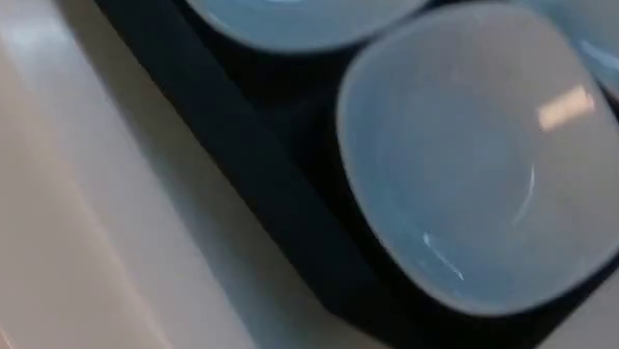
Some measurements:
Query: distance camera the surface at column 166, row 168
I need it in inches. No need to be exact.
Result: It's roughly 14 in from the lens.
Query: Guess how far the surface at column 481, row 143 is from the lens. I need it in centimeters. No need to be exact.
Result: 40 cm, roughly.
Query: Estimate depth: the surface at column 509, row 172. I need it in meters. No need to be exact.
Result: About 0.40 m.
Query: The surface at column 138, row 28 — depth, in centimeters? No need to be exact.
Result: I'd estimate 34 cm.
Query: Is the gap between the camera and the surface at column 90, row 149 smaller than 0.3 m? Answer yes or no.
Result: Yes.
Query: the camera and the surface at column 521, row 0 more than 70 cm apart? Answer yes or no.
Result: No.
